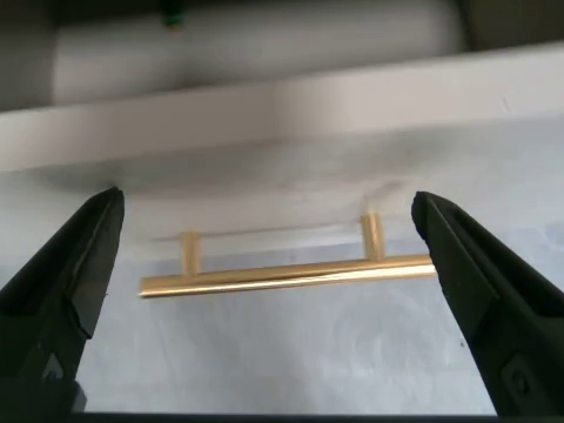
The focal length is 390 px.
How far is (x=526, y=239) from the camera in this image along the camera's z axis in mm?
661

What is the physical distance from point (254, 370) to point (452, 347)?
30.4 centimetres

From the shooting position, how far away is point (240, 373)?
0.614 meters

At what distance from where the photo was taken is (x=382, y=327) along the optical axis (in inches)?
24.24

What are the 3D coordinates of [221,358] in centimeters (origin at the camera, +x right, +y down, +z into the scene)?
(-10.2, 24.5, 63.0)

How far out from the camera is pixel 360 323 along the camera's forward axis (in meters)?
0.618

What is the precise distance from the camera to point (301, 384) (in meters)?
0.596

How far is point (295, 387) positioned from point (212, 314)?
0.576 feet

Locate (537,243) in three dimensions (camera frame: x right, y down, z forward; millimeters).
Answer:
(414, 53, 669)

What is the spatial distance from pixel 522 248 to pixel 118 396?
71.5 centimetres

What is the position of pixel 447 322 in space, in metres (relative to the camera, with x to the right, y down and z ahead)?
(0.250, 0.170, 0.614)

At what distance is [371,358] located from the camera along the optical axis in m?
0.602

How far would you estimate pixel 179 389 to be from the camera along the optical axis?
622 mm

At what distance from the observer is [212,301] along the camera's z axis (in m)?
0.647

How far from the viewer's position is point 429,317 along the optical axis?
61.6cm

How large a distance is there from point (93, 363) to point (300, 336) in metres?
0.357
